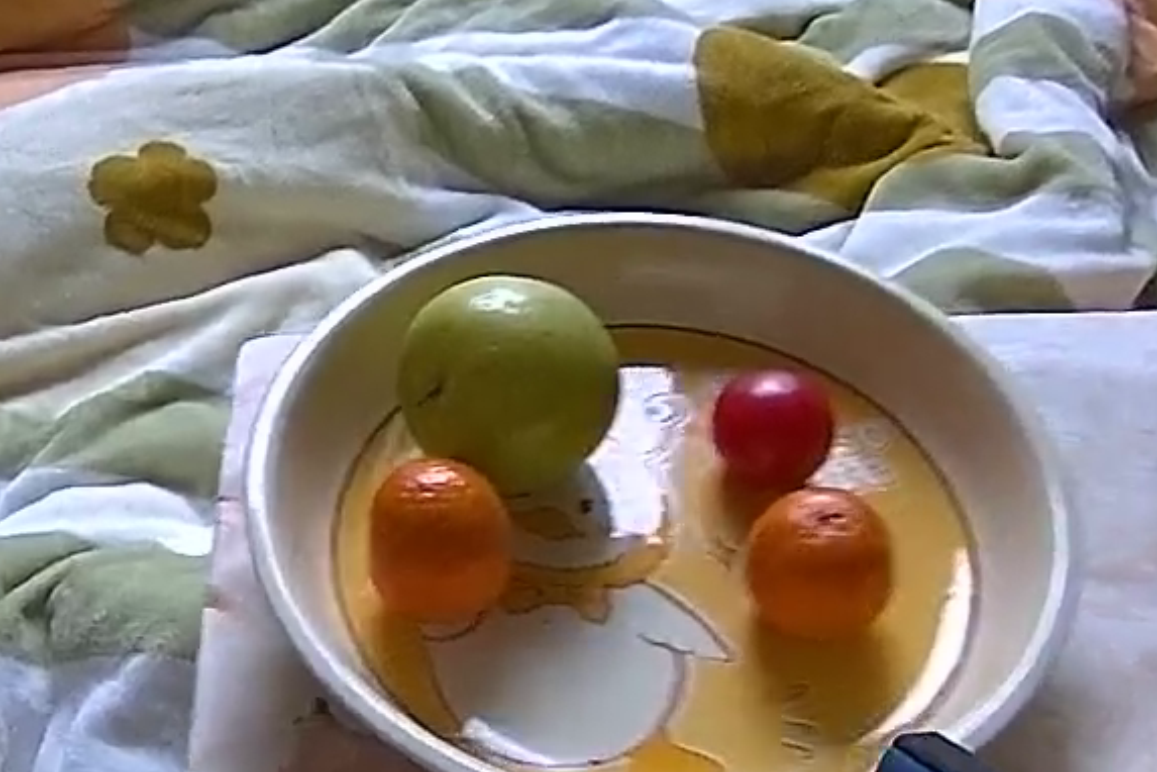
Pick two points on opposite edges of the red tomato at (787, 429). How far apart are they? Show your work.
Physical size ≈ 3.1 cm
Opposite edges: (711, 429), (834, 429)
Apparent size = 834 - 711 = 123 px
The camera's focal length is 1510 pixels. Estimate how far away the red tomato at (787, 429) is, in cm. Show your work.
Depth = focal length * physical size / apparent size = 1510 * 3.1 / 123 = 38.1 cm
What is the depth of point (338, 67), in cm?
78.2
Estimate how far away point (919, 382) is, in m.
0.38
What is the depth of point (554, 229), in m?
0.41
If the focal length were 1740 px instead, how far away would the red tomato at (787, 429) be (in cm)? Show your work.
Depth = focal length * physical size / apparent size = 1740 * 3.1 / 123 = 43.9 cm
